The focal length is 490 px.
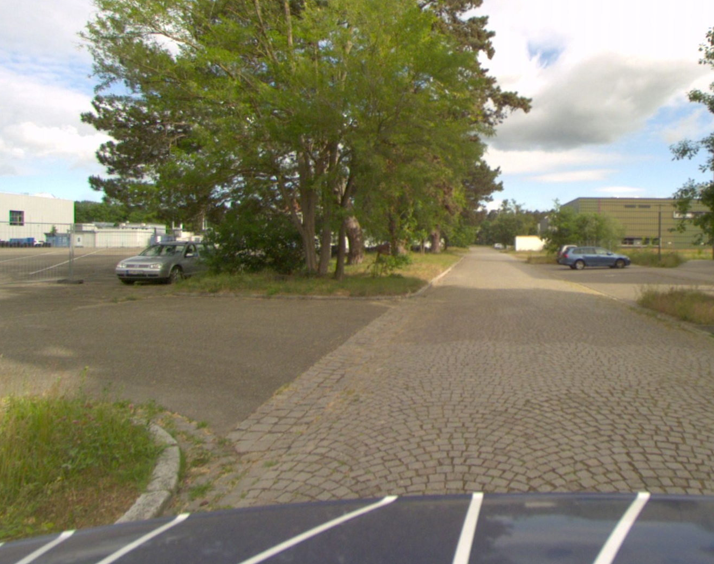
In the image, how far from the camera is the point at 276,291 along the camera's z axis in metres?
14.6

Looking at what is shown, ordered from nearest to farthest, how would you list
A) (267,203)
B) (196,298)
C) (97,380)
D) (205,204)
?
(97,380) < (196,298) < (267,203) < (205,204)

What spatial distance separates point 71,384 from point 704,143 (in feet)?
41.0

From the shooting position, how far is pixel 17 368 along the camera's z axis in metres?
7.76

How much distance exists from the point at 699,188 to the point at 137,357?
11.2 m

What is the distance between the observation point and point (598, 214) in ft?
235

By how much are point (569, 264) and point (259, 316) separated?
75.8ft

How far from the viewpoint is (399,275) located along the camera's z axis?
2114 centimetres

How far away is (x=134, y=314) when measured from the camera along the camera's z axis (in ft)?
41.6

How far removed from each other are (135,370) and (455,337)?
4669 mm

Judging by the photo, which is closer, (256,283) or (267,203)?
(256,283)

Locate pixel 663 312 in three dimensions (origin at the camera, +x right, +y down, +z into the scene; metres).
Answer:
(7.32, 0.79, 10.42)

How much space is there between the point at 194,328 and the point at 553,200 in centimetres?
3689

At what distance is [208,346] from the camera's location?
28.3 ft

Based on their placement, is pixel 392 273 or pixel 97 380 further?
pixel 392 273

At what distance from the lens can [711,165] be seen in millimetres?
9007

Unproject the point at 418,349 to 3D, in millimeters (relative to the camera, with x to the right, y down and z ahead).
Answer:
(1042, 1055, 7754)

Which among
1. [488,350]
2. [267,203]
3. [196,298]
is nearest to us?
[488,350]

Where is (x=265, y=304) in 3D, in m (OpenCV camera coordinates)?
(-2.19, 0.57, 14.11)

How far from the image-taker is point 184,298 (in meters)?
15.3

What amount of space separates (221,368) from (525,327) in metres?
5.38

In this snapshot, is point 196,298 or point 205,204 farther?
point 205,204

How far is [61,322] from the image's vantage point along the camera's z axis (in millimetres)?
11692
